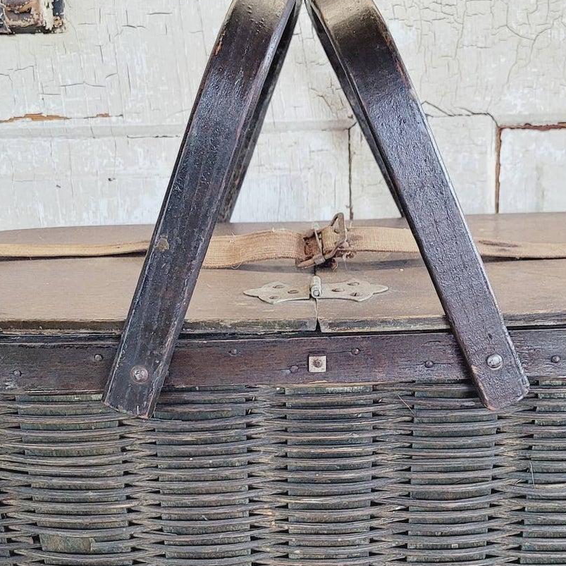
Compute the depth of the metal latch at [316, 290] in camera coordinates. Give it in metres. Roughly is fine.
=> Looks like 0.71 m.
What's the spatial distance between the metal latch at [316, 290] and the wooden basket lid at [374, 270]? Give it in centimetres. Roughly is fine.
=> Straight line: 8 cm.
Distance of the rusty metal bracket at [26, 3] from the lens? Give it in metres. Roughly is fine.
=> Roughly 0.92 m from the viewpoint.
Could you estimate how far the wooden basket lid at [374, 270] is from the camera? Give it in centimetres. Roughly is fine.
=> Depth: 79 cm.
